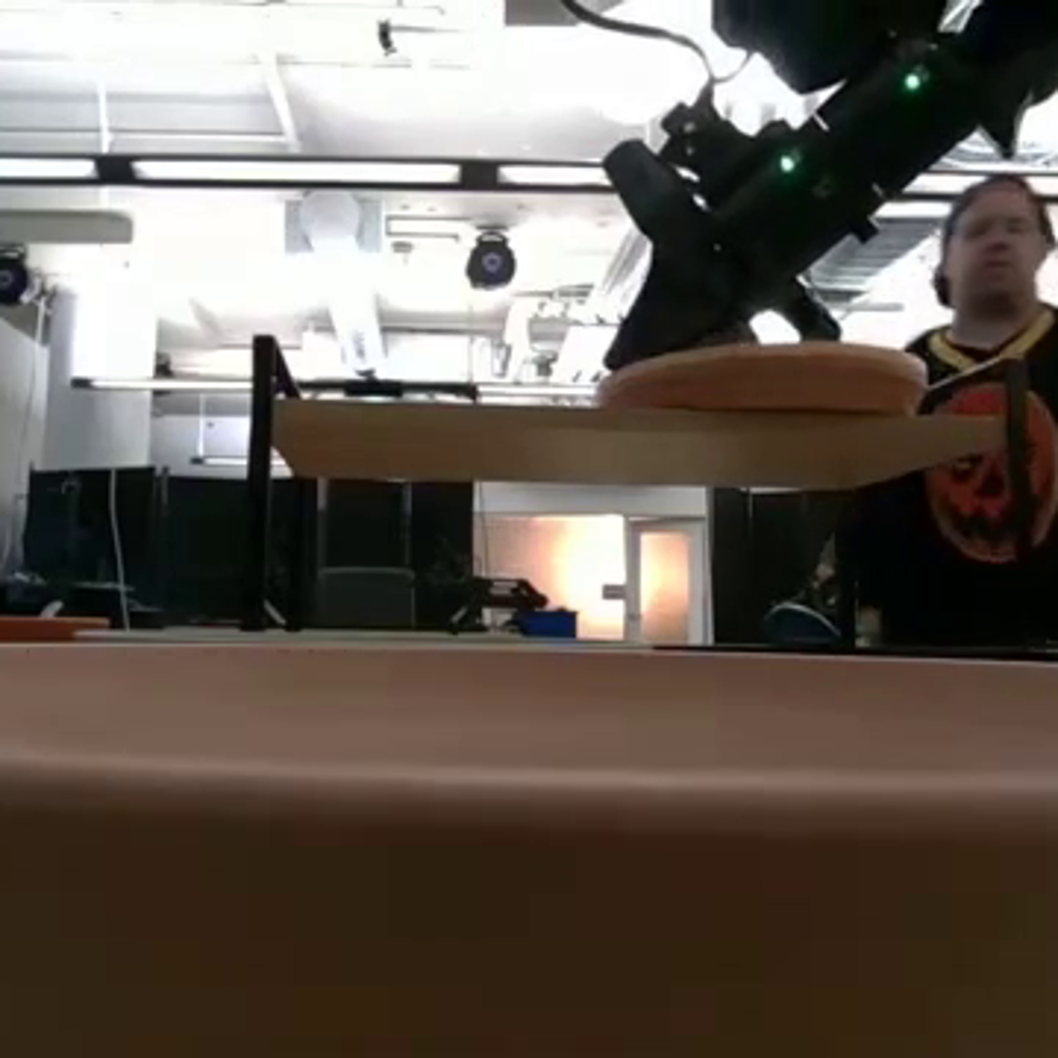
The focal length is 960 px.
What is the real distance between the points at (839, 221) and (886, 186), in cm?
2.4
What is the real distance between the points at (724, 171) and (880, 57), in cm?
8.1
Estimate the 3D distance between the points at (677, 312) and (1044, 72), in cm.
18.9
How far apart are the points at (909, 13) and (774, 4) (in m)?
0.064
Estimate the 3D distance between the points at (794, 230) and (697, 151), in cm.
7.1
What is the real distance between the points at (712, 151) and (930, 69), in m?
0.102
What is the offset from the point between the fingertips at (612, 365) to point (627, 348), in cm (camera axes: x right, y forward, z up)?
0.5, -1.6, 0.7
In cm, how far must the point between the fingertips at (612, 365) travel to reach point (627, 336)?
2.1
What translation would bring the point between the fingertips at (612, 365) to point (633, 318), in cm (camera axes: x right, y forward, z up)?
0.8, -1.9, 2.2
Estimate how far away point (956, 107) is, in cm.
42.2
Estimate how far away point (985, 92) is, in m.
0.417
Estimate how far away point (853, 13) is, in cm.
43.2
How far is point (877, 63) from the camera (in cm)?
43.5
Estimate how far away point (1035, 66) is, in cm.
43.0
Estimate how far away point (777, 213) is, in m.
0.460
